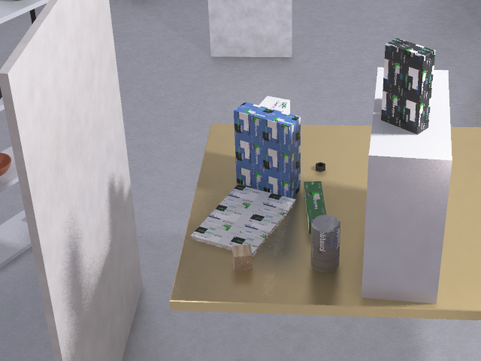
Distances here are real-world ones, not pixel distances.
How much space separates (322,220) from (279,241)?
0.178 m

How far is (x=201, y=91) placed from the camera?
4.252 meters

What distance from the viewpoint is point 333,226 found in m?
2.017

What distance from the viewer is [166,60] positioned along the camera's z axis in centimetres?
455.1

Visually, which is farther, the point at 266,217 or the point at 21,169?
the point at 266,217

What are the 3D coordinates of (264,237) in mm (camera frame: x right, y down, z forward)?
(57, 137, 2177)

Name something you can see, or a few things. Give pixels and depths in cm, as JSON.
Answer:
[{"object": "can", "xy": [325, 244], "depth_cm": 202.2}, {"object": "book", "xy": [243, 219], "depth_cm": 224.3}]

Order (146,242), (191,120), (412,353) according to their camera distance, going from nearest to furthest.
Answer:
1. (412,353)
2. (146,242)
3. (191,120)

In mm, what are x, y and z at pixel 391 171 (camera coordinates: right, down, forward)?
(302, -19, 1807)

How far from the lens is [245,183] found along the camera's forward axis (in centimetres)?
238.6

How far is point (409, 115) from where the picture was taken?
6.079 ft

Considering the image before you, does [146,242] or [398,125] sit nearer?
[398,125]

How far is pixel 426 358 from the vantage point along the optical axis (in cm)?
272.3

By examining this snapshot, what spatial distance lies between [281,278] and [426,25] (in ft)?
10.081

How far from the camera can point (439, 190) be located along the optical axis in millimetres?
1812

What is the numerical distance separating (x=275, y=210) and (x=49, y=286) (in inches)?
23.61

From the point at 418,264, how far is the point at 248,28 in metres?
2.728

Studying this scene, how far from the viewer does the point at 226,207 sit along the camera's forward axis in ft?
7.514
